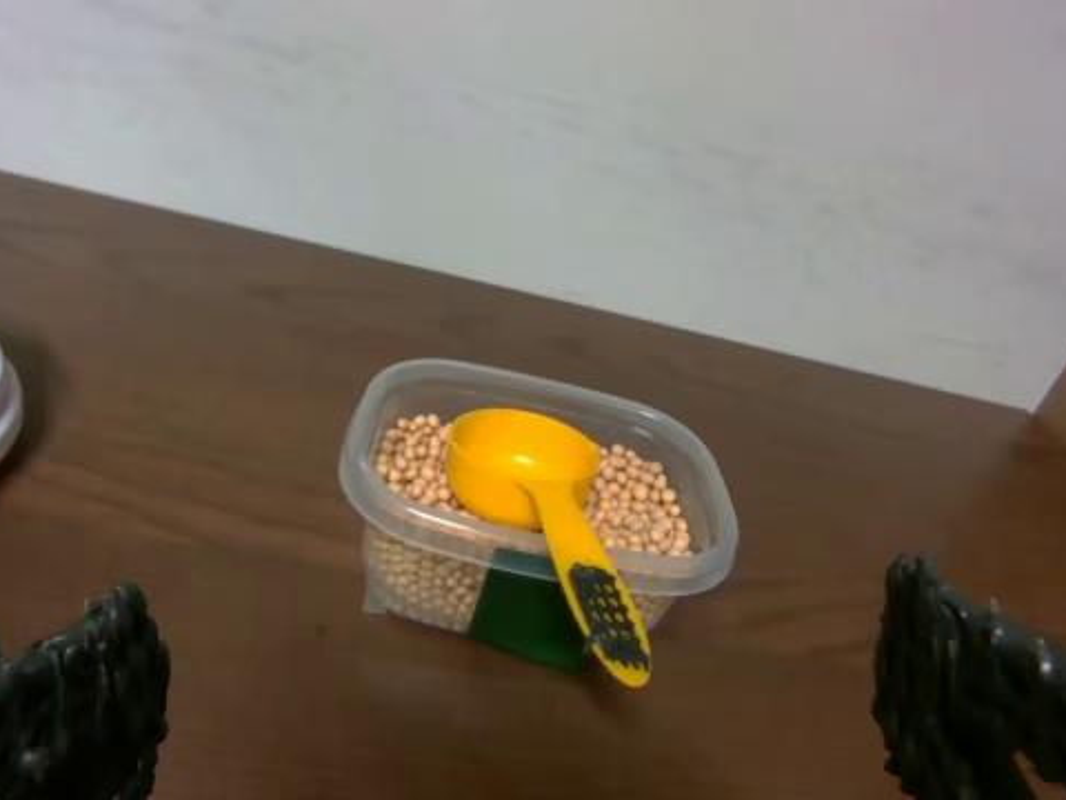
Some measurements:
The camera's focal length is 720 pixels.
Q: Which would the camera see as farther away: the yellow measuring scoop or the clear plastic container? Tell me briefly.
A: The farther one is the yellow measuring scoop.
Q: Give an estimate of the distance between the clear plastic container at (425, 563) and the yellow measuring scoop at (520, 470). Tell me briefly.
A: About 3 in, straight-line.
